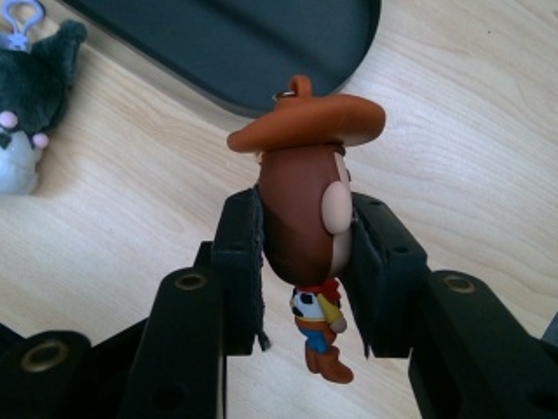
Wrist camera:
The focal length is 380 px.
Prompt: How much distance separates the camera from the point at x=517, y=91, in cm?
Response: approximately 29.1 centimetres

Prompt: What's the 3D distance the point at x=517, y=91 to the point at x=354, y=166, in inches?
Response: approximately 5.4 inches

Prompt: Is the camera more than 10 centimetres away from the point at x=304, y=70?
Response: yes

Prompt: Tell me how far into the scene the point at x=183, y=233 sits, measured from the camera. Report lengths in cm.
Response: approximately 28.6 centimetres

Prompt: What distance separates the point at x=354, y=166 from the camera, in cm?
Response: approximately 28.8 centimetres

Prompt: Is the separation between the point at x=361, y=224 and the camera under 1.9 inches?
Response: no

